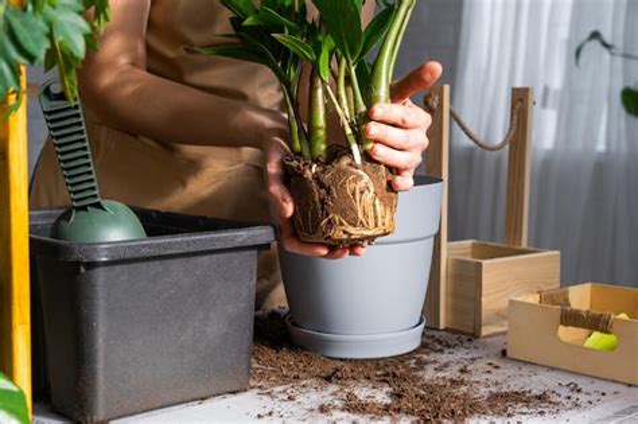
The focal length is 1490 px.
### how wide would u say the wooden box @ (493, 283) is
14 cm

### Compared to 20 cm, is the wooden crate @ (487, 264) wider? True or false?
false

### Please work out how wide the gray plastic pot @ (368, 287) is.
21 cm

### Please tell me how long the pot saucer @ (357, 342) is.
13 cm

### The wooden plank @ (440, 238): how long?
27 cm

